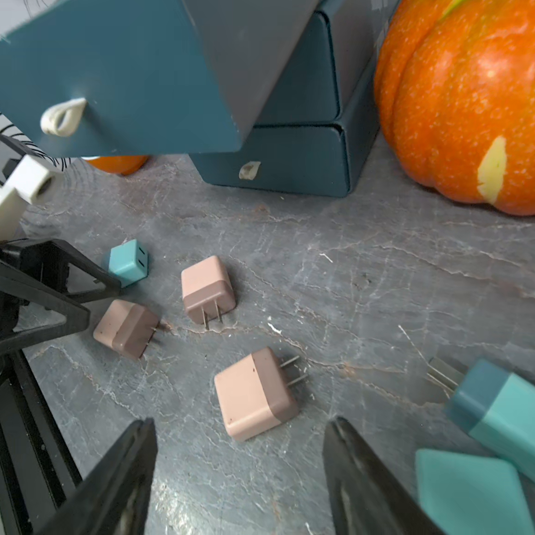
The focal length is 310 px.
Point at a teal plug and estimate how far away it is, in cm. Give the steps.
Location: (507, 414)
Edge pixels: (487, 447), (528, 382)
Span in pixels = sqrt((528 - 487)^2 + (447 - 382)^2) = 77 px
Physical span ≈ 3.6 cm
Distance = focal length * physical span / span in pixels = 310 * 3.6 / 77 = 14.5 cm
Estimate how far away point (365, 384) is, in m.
0.202
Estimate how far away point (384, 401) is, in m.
0.193
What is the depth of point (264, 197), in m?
0.344
